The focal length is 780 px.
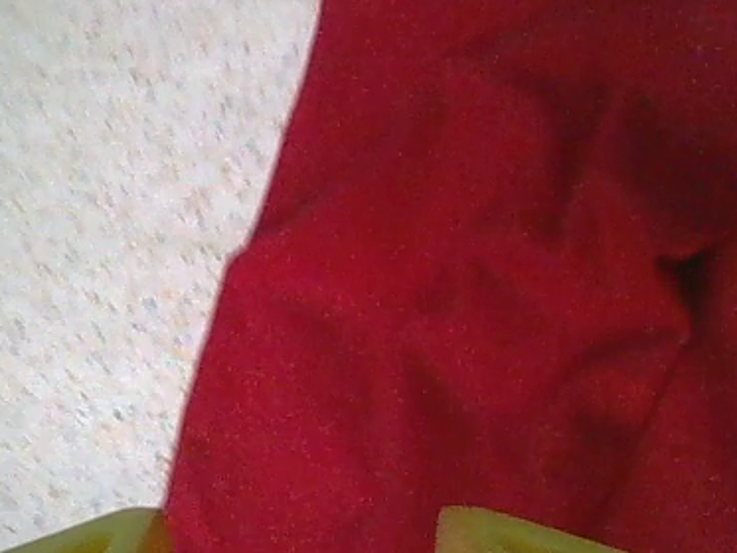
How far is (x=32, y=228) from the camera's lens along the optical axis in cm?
32.9

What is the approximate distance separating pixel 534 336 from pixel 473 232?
3.1cm

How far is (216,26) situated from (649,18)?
15.7cm

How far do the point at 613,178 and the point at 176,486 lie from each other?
158 millimetres

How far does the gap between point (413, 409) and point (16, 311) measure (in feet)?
0.69

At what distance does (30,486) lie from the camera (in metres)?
0.30

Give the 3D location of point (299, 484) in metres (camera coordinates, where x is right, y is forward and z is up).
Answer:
(-0.019, 0.214, -0.058)

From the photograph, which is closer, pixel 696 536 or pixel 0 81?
pixel 696 536

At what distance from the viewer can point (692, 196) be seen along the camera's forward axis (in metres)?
0.17

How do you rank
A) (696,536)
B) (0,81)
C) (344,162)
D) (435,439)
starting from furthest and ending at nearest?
1. (0,81)
2. (344,162)
3. (435,439)
4. (696,536)

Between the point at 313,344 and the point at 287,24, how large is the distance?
113 millimetres

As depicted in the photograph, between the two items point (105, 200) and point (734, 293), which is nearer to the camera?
point (734, 293)

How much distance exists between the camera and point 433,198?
0.683ft

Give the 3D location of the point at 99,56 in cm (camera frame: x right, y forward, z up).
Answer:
(-11.5, 31.9, 9.4)

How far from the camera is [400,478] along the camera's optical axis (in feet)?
0.65

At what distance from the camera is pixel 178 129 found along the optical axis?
28.4 cm

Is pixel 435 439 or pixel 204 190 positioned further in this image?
pixel 204 190

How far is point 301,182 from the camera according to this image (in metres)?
0.23

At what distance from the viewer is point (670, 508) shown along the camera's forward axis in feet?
0.56

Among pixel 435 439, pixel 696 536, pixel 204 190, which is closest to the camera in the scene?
pixel 696 536

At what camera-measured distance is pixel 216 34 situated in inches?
10.99

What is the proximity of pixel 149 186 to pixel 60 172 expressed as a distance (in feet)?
0.20

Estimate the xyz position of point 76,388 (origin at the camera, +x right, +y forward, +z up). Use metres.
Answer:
(-0.115, 0.296, -0.044)
